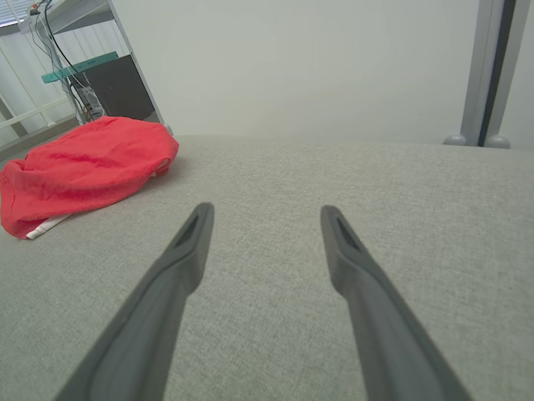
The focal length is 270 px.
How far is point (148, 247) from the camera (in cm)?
24.7
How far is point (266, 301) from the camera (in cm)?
17.3
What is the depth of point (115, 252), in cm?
25.3
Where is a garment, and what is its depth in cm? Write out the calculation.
Location: (82, 171)
Edge pixels: (1, 204), (169, 134)
Size in pixels = √((169 - 1)² + (204 - 134)²) = 182 px
Physical size ≈ 22.9 cm
Distance from the camera = focal length · physical size / size in pixels = 270 · 22.9 / 182 = 34.0 cm
